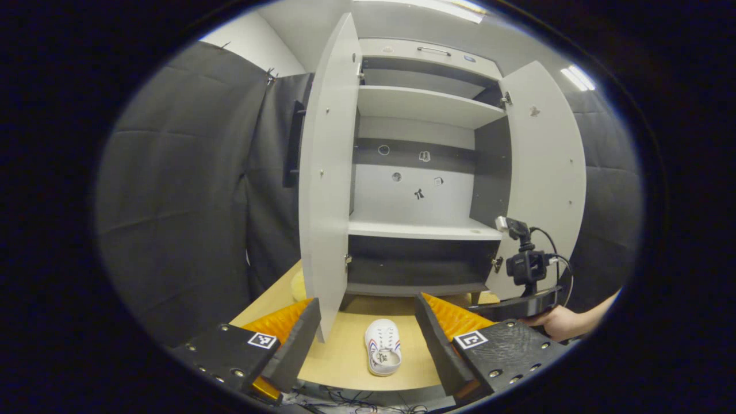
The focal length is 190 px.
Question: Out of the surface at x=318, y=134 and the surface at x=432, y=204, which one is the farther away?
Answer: The surface at x=432, y=204.

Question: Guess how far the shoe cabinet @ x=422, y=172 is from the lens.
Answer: About 72.9cm.

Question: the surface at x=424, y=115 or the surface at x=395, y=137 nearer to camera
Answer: The surface at x=424, y=115.

